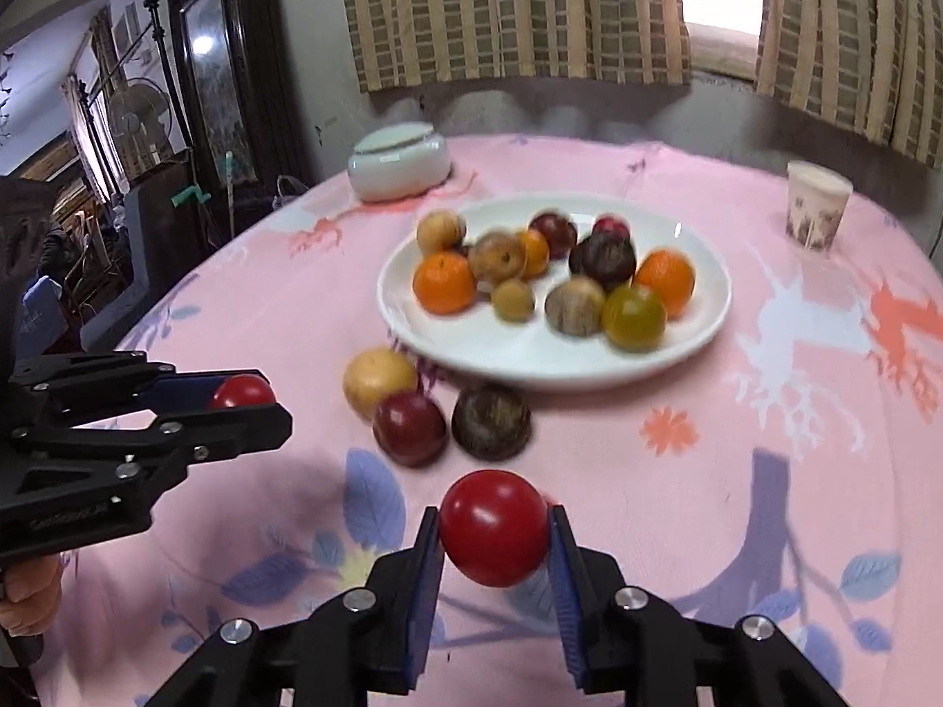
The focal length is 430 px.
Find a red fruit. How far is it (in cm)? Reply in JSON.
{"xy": [494, 528], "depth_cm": 10.7}
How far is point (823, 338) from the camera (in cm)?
24.7
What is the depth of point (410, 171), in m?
0.460
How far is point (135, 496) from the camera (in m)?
0.082
